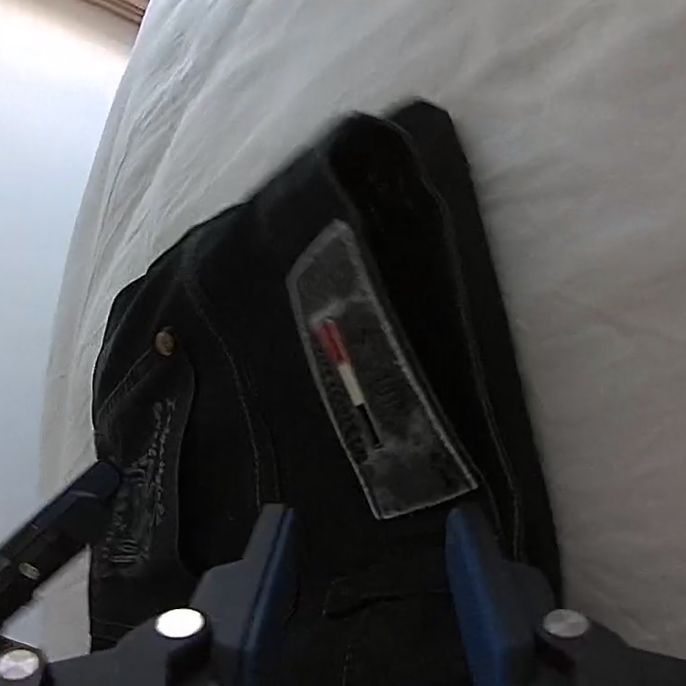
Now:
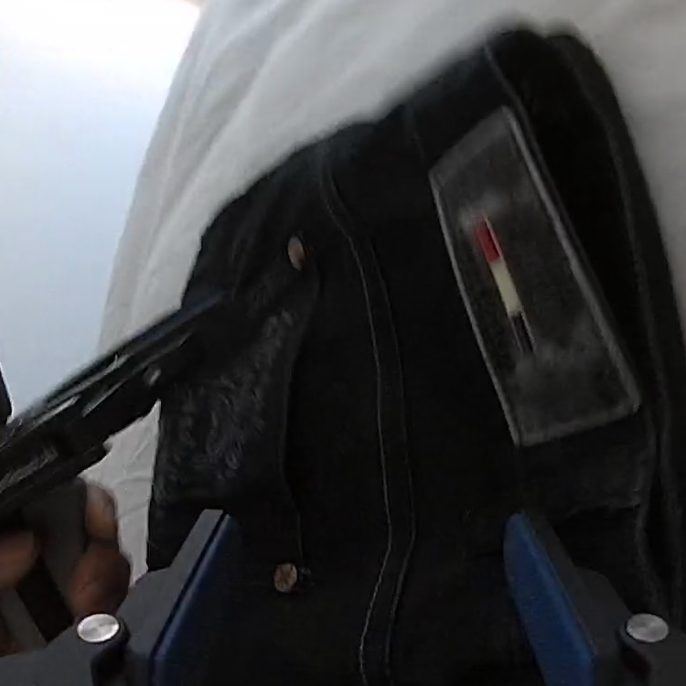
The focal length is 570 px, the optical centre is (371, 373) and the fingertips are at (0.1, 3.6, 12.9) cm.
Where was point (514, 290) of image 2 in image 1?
[358, 386]
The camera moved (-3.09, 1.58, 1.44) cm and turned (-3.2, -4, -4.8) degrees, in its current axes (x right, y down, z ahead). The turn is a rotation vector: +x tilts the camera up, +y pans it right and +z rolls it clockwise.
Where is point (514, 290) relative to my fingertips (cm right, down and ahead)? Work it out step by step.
Match in image 1: (358, 386)
Lens distortion: small
Without the rotation = (358, 386) rotated by (3.2, 4, 4.8) degrees = (398, 355)
Disparity in x = 398 - 514 = -116 px
Pixels from centre = 398 - 371 = 27 px
Depth = (focal length × move right - pixels from centre × move ahead) / disparity = (570 × (-3.09) - 27 × 1.44) / (-116) = (-1761.3 - 38.88) / (-116) = -1800.18 / (-116) = 15.5 cm
Right of the camera = (x - centre x) × depth / focal length = (514 - 371) × 15.5 / 570 = 3.9 cm
Down from the camera = (y - centre y) × depth / focal length = (290 - 373) × 15.5 / 570 = -2.3 cm
From the fingertips = (right, down, depth) - fingertips = (3.9, -2.3, 15.5) - (0.1, 3.6, 12.9) = (3.8, -5.9, 2.6) cm
Is that point where the fingertips would close? no
